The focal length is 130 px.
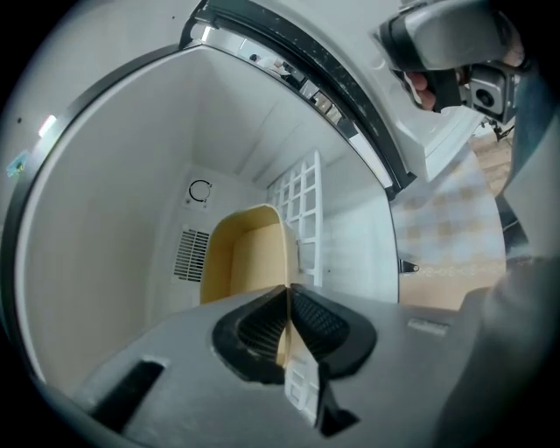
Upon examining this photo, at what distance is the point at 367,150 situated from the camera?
178 mm

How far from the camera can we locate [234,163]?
9.03 inches

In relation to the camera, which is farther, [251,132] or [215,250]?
[251,132]

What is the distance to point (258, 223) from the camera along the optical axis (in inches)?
5.63

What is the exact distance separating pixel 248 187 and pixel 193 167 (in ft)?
0.40

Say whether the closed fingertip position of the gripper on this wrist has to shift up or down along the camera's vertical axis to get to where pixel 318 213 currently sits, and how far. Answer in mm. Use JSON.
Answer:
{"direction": "up", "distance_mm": 65}

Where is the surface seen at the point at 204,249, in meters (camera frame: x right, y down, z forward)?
(-0.140, 0.048, 0.214)

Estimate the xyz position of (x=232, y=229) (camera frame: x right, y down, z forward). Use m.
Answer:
(-0.059, 0.008, 0.149)

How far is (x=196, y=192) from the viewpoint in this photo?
0.23 metres

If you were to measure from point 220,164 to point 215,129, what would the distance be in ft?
0.25

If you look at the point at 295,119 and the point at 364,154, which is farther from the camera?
the point at 364,154

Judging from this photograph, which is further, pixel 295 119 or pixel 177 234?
pixel 177 234

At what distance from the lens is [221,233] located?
0.15 meters

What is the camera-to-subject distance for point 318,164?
0.574 feet

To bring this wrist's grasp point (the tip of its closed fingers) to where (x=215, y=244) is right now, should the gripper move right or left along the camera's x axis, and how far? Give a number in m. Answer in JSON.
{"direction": "left", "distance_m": 0.087}

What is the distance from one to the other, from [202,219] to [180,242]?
0.06m

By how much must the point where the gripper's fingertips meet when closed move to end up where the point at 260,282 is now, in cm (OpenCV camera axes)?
(-3.2, 1.1, 2.4)

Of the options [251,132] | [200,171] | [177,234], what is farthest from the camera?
[200,171]

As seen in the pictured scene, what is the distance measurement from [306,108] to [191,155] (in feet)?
0.69

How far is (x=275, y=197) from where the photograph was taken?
269 millimetres

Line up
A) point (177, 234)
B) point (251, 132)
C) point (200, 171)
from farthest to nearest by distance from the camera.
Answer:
1. point (200, 171)
2. point (177, 234)
3. point (251, 132)

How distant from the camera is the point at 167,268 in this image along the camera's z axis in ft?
0.56

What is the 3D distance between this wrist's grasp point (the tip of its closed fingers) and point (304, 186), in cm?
13.5

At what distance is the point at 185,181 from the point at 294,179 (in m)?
0.20

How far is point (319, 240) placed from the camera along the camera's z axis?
0.12 metres

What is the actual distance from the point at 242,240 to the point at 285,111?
0.17 metres

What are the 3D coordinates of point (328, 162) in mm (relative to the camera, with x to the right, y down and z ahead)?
(79, -104, 208)
